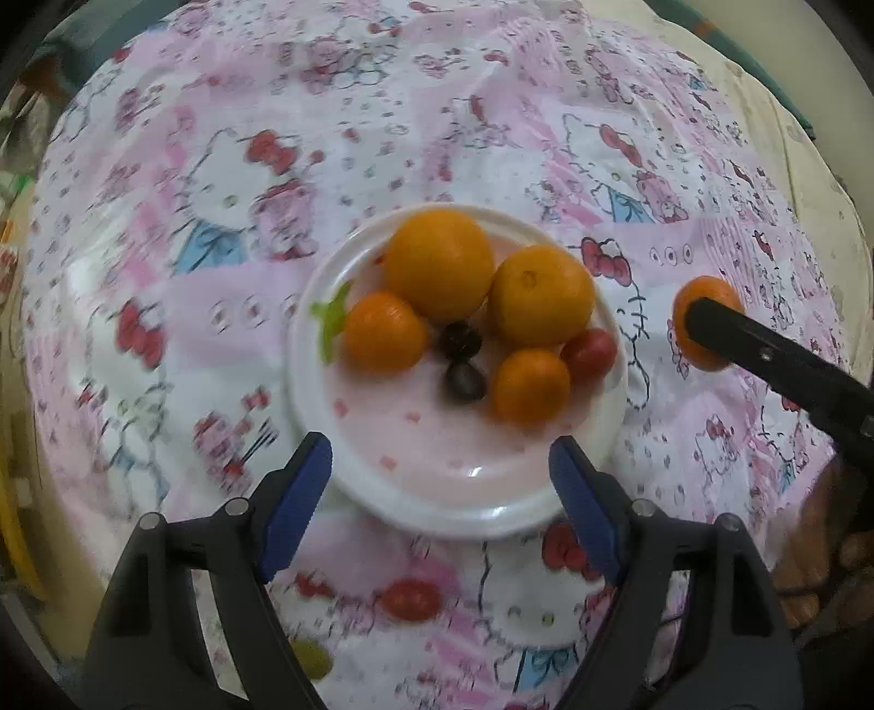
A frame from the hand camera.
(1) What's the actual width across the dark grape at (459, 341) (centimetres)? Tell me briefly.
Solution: About 2.2 cm across.
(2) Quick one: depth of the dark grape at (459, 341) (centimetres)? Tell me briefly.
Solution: Close to 19.0 cm.
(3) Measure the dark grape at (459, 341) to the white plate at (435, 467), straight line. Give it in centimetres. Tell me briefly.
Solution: It comes to 7.1 cm.
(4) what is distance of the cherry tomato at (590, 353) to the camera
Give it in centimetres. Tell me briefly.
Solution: Approximately 18.3 cm.
